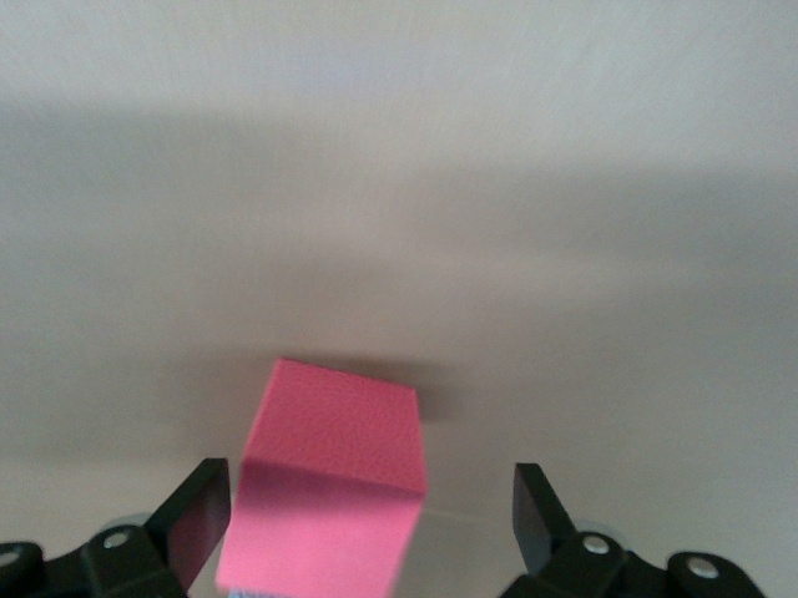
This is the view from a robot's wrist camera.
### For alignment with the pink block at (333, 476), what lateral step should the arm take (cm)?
1.0 left

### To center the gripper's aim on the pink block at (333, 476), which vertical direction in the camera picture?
up

